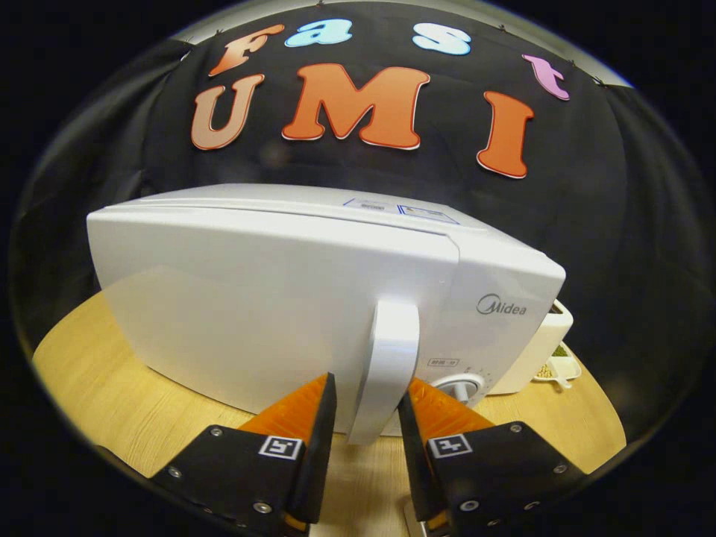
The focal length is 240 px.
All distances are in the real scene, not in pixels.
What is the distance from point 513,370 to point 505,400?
6.8cm

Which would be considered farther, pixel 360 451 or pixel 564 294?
pixel 564 294

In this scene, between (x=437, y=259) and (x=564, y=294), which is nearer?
(x=437, y=259)

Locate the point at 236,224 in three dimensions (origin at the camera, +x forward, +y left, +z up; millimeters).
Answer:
(106, 58, 25)

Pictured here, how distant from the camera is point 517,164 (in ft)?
1.535

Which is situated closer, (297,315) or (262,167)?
(297,315)

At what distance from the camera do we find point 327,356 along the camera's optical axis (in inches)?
5.16

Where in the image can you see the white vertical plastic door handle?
[388, 365]

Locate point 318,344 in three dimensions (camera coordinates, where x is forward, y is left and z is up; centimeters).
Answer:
(12.8, 2.2, -4.8)

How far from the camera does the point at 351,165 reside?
1.806ft

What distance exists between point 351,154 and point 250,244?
0.530 m

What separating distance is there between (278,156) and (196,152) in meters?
0.336

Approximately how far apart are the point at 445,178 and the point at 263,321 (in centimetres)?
55.4

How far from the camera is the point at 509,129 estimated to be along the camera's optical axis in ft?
1.417

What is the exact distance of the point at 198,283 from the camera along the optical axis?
0.121 m

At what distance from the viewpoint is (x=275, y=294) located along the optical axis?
117 mm

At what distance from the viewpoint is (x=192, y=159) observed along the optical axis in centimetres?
59.7

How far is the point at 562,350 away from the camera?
0.326 m
